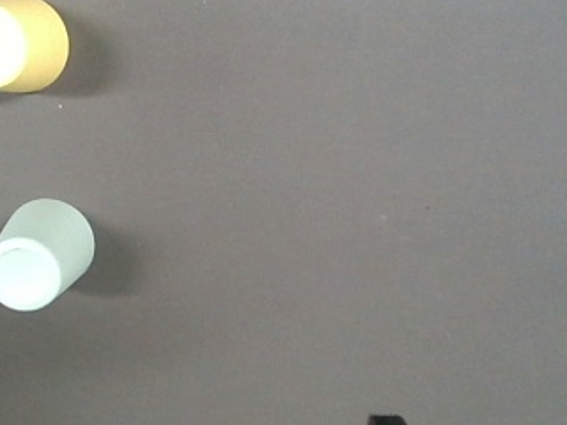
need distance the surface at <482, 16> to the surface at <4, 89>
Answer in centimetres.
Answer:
36.4 cm
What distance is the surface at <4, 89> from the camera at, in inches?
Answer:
18.1 in
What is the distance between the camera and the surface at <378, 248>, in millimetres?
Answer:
588 mm
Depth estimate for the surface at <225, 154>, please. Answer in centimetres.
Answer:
55.3 cm
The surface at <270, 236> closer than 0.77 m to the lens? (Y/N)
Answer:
Y
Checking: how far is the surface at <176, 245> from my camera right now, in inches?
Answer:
22.4 in
